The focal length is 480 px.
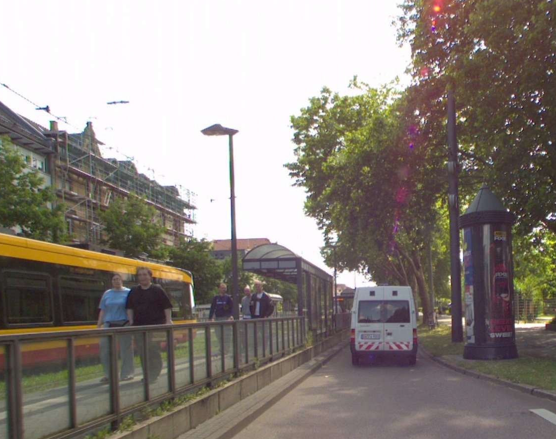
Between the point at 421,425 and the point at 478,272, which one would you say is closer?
the point at 421,425

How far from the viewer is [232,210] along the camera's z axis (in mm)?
9357

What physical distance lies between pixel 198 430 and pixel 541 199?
13767 mm

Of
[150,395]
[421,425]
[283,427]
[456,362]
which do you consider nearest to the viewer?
[150,395]

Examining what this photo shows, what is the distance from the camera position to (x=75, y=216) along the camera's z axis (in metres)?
48.8

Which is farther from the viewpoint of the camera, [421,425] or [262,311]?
[262,311]

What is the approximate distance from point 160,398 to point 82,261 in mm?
10010

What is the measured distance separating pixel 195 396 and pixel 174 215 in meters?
61.8

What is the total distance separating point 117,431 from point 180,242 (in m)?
59.2

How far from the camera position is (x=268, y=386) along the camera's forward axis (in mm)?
9164

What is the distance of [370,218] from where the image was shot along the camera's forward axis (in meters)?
24.3

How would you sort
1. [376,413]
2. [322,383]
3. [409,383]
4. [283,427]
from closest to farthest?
[283,427], [376,413], [409,383], [322,383]

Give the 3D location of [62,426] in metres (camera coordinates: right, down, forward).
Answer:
(-1.67, 1.63, 4.01)

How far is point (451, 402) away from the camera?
23.5ft

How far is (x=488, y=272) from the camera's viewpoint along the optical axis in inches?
519

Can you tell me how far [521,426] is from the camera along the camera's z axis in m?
5.35

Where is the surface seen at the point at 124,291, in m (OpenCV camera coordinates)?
(-2.38, 1.19, 8.39)

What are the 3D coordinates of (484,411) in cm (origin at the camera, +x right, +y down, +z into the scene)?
(304, 276, 636)

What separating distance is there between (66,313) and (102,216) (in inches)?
1337

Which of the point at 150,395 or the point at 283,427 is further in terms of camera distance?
the point at 283,427

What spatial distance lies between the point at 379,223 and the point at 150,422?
73.4ft

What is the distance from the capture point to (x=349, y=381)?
10.3 meters

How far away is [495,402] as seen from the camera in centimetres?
691
